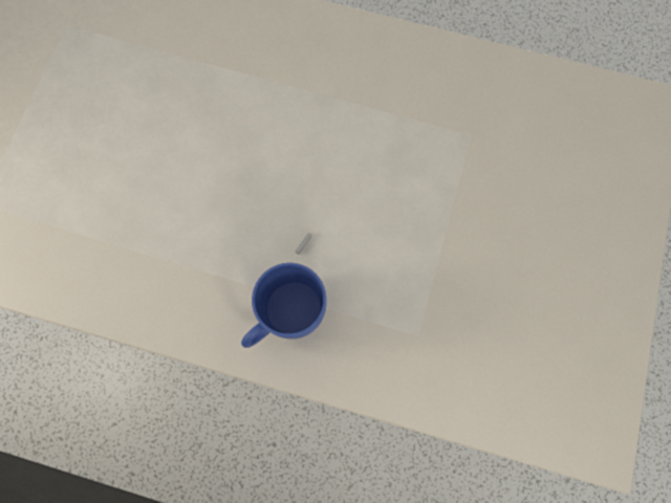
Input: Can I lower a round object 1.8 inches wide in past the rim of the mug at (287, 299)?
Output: Yes.
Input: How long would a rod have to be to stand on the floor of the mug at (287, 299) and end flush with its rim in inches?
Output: 2.9
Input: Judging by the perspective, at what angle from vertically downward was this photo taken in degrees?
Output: 14
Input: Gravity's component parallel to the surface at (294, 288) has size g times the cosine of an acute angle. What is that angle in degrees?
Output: 88
